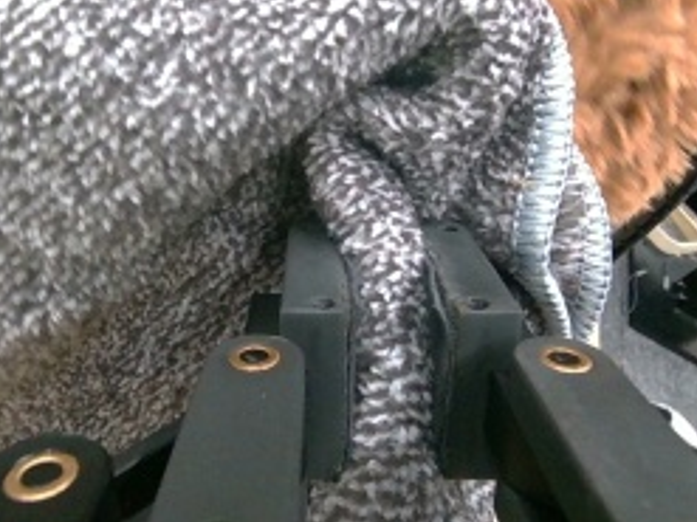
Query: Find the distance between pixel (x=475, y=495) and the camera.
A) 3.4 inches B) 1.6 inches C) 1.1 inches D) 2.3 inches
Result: A) 3.4 inches
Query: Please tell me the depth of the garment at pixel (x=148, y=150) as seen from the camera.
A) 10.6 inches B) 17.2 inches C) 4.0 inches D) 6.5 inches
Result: C) 4.0 inches
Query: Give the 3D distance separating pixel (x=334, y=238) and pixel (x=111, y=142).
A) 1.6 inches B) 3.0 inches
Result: A) 1.6 inches
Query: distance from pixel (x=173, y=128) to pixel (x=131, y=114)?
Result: 0.3 inches.
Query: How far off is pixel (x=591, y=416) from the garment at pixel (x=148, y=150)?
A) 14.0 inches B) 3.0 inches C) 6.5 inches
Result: B) 3.0 inches
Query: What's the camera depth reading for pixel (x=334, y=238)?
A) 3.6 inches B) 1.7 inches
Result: A) 3.6 inches
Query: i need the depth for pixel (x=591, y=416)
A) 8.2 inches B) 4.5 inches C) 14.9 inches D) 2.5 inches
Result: D) 2.5 inches
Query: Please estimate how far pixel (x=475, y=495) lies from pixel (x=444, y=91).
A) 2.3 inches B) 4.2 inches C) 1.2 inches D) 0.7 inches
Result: A) 2.3 inches
